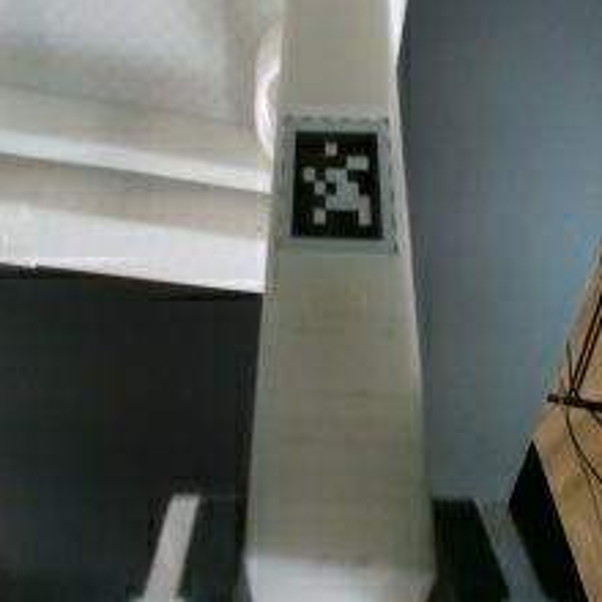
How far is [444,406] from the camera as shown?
32.7cm

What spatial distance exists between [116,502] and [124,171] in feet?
0.578

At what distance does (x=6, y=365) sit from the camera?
11.16 inches

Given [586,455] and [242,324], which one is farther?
[586,455]

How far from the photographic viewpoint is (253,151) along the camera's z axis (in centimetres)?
22.5

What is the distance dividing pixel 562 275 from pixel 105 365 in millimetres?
307

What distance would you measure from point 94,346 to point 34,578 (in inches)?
6.74

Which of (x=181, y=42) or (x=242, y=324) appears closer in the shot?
(x=181, y=42)

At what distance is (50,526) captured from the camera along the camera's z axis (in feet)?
1.132

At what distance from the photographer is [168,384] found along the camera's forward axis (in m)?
0.299

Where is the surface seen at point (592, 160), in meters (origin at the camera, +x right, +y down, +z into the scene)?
(0.175, -0.048, 0.258)

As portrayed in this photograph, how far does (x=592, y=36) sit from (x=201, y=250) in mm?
220

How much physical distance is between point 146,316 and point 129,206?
6.4 centimetres

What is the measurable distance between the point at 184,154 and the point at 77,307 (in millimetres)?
105

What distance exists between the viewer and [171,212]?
22.5cm

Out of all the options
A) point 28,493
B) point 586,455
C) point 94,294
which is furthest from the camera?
point 586,455

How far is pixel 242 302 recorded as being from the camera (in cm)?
27.8

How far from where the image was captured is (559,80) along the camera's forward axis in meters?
0.239

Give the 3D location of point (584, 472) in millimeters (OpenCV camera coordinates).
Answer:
(1013, 344, 1542)

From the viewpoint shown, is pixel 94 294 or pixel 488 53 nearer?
pixel 488 53

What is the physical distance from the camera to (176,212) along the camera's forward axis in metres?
0.226

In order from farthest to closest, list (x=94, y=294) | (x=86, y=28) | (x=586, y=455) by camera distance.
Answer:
(x=586, y=455) > (x=94, y=294) > (x=86, y=28)

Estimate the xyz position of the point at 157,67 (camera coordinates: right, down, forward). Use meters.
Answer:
(-0.072, -0.066, 0.219)
